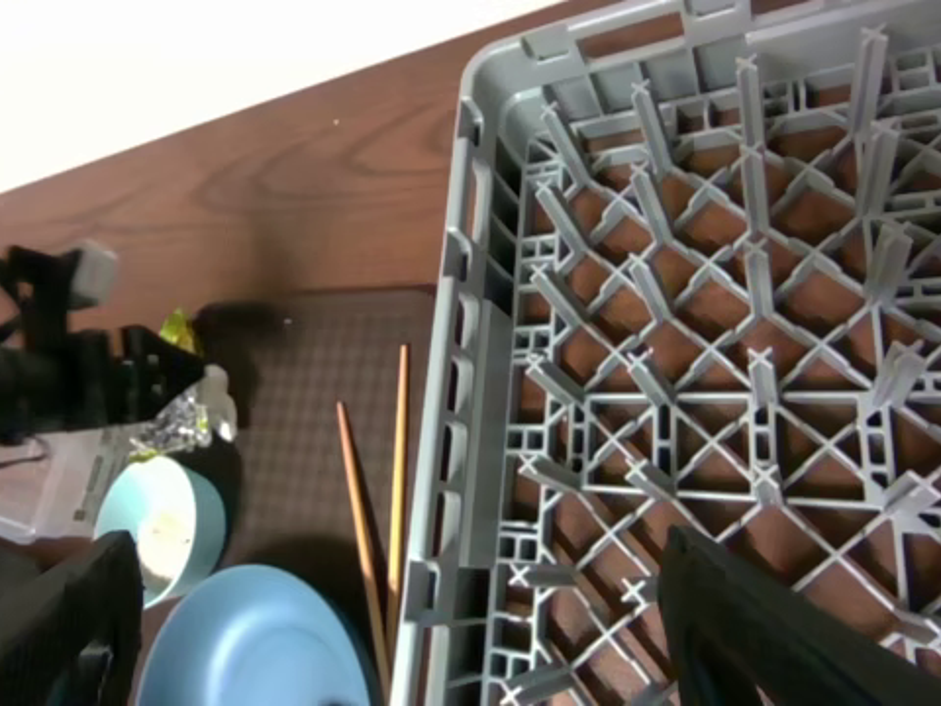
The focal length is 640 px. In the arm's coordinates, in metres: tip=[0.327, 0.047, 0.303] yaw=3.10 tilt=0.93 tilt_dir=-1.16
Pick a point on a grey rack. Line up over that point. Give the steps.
Grey rack: at (604, 126)
Spot straight below the gripper: (694, 599)
Error right in the image ~ -0.012 m
Error up in the image ~ 0.309 m
Image right, in the arm's axes = (cos(yaw), sin(yaw)) = (cos(3.10), sin(3.10)) = (-0.999, 0.042)
Image up, in the arm's axes = (-sin(yaw), cos(yaw)) = (-0.042, -0.999)
Move = error right * image right + error up * image up = -0.012 * (-0.999, 0.042) + 0.309 * (-0.042, -0.999) = (-0.001, -0.309) m
Goal = tip + move = (0.327, 0.047) + (-0.001, -0.309) = (0.326, -0.262) m
Distance to move = sqrt((-0.001)**2 + (-0.309)**2) = 0.309 m
Lined up to begin with (within 0.02 m)? 0.309 >= 0.02, so no
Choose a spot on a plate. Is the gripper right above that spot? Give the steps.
Plate: at (251, 648)
Spot straight below the gripper: (694, 599)
Error right in the image ~ -0.306 m
Error up in the image ~ -0.035 m
Image right, in the arm's axes = (cos(yaw), sin(yaw)) = (cos(3.10), sin(3.10)) = (-0.999, 0.042)
Image up, in the arm's axes = (-sin(yaw), cos(yaw)) = (-0.042, -0.999)
Move = error right * image right + error up * image up = -0.306 * (-0.999, 0.042) + (-0.035) * (-0.042, -0.999) = (0.307, 0.022) m
Goal = tip + move = (0.327, 0.047) + (0.307, 0.022) = (0.634, 0.069) m
Distance to move = sqrt(0.307**2 + 0.022**2) = 0.308 m
Lined up (within 0.02 m)? 0.308 >= 0.02, so no
